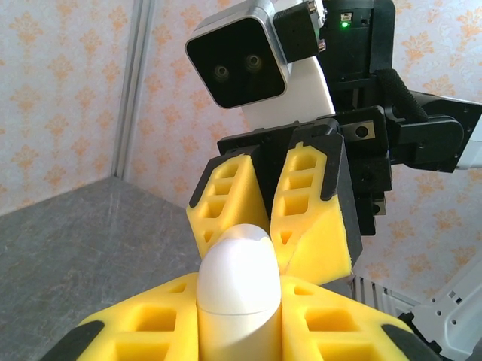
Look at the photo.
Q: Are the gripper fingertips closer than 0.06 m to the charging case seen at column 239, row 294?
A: yes
